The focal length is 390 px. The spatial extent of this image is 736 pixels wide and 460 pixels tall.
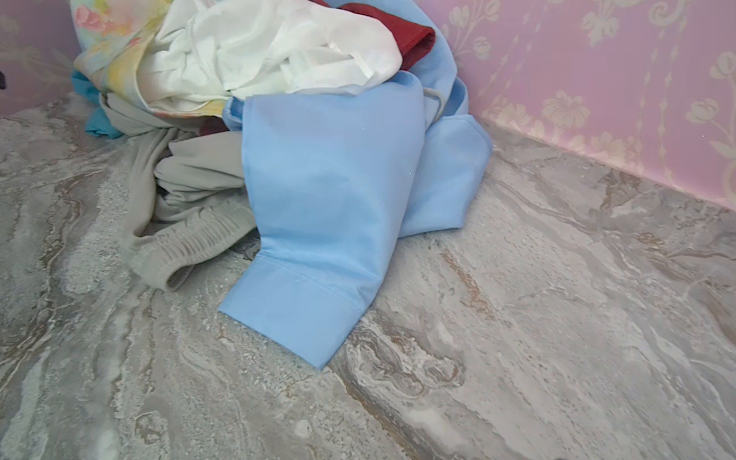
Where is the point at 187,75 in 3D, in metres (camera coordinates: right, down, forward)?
(-0.174, -0.139, 0.389)

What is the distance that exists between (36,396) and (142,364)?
6.4cm

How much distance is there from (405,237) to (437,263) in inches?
1.50

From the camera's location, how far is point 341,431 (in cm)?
23.1

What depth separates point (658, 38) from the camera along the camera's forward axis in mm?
380

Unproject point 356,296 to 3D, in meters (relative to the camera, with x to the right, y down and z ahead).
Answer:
(-0.008, 0.047, 0.287)

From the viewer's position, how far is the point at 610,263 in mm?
330

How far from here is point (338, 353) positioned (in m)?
0.267

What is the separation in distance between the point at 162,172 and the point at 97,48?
24.0cm

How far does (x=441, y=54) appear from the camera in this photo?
0.456 m

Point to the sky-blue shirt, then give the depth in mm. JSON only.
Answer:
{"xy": [326, 193], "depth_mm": 292}

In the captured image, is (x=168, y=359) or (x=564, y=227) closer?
(x=168, y=359)

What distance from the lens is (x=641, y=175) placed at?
44.5 cm

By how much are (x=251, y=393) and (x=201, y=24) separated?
31.8 cm

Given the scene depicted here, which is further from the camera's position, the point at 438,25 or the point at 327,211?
the point at 438,25

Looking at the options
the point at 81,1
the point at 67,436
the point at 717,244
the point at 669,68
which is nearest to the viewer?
the point at 67,436

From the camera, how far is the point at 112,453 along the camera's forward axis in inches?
8.69

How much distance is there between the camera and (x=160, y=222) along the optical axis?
321 millimetres
